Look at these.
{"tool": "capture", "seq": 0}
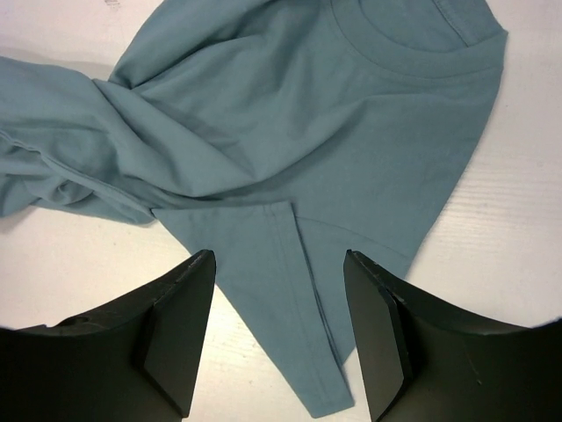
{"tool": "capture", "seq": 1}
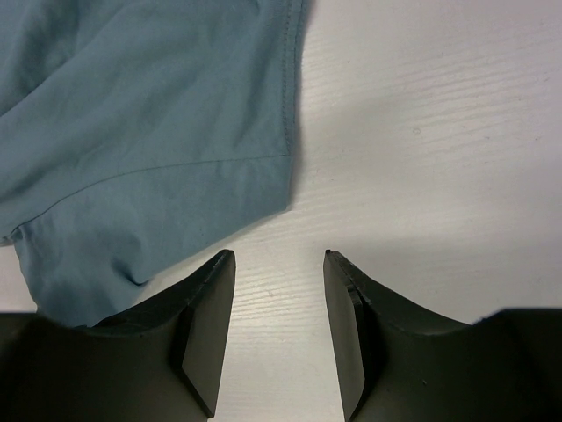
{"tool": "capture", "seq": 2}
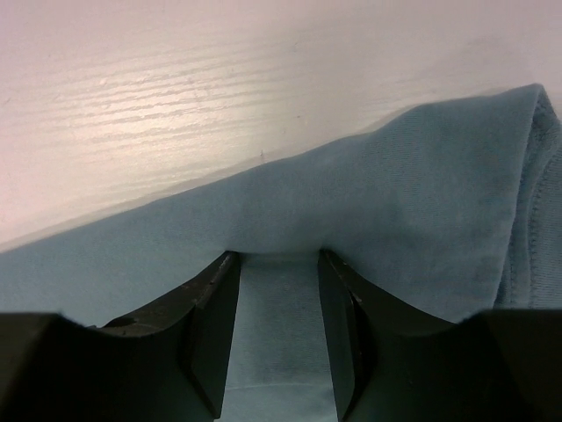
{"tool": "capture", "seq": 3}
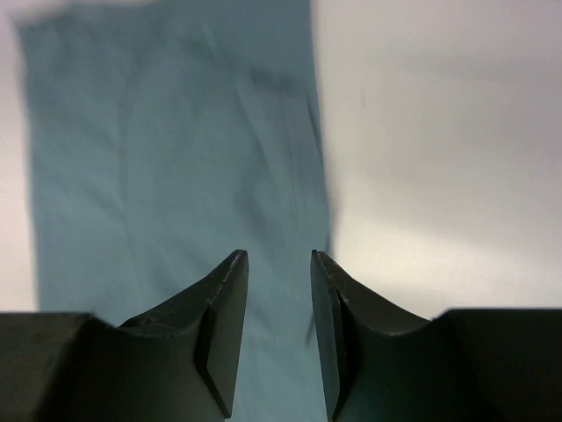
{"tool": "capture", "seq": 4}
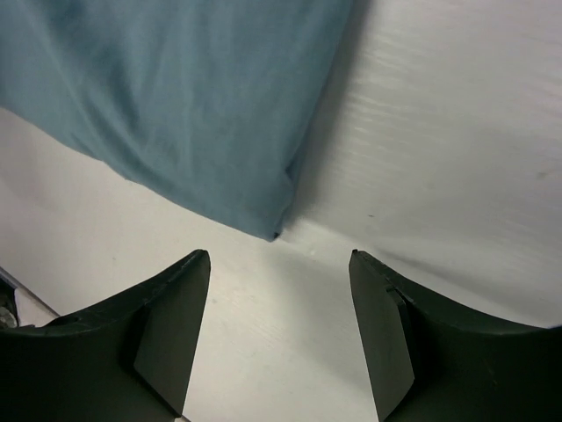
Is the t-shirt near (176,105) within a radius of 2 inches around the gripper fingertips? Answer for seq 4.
no
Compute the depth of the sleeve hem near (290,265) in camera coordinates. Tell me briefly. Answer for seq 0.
About 11.9 inches from the camera.
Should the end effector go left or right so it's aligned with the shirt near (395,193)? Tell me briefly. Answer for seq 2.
Confirmed: right.
